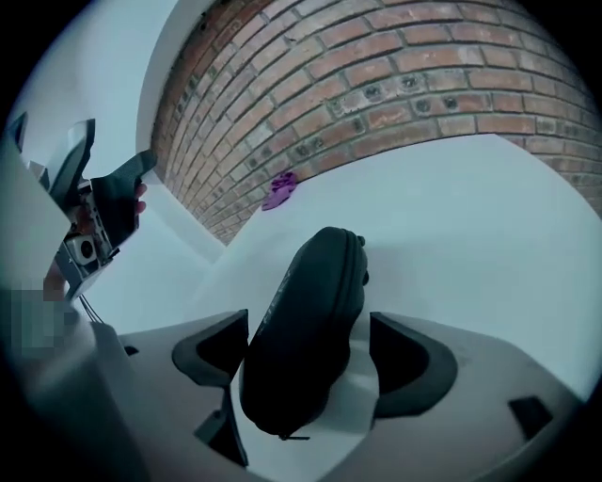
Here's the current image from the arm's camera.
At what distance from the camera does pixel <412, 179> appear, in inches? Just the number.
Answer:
7.8
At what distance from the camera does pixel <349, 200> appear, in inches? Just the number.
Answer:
9.9
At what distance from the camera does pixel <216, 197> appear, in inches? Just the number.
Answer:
27.3
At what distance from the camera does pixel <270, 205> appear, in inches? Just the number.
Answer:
17.1
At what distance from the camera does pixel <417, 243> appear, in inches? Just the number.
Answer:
5.1
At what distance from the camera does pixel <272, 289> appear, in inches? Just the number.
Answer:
7.7
